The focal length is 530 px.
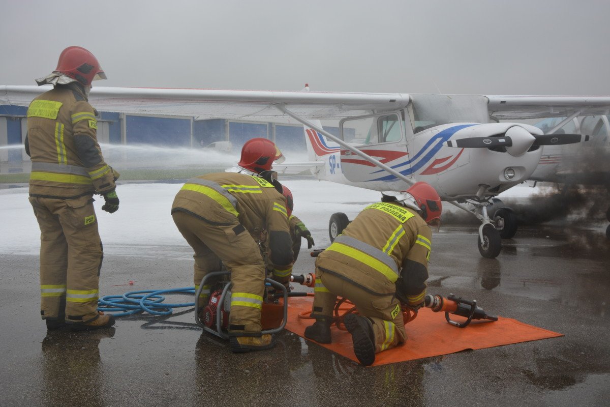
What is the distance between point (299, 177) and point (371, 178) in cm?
2539

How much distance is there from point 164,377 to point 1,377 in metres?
1.02

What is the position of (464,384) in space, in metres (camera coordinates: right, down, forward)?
(0.98, 1.11, 3.23)

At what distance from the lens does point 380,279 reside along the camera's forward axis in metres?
3.67

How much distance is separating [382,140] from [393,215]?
6212mm

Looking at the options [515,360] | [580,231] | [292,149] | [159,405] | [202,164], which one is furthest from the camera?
[292,149]

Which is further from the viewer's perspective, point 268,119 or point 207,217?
point 268,119

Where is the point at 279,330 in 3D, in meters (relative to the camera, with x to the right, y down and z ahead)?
(-0.19, 0.96, 3.99)

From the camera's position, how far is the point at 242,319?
3.78 m

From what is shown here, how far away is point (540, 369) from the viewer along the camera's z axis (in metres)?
3.46

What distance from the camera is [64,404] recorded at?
2.92 m

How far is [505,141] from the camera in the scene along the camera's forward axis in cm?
749

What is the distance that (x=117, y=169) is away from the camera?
115 ft

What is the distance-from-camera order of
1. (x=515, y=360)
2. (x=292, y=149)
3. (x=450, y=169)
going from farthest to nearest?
(x=292, y=149)
(x=450, y=169)
(x=515, y=360)

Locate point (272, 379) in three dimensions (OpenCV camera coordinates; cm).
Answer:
(-21, 111, 331)

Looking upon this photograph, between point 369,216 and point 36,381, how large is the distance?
2481mm

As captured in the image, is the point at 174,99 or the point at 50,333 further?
the point at 174,99

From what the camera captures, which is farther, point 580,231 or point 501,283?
point 580,231

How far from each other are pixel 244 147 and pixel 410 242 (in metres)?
1.67

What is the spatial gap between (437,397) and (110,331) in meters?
2.66

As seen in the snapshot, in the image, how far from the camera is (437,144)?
8.52 m

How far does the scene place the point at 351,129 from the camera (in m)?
11.0

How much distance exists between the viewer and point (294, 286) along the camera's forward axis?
19.4 feet
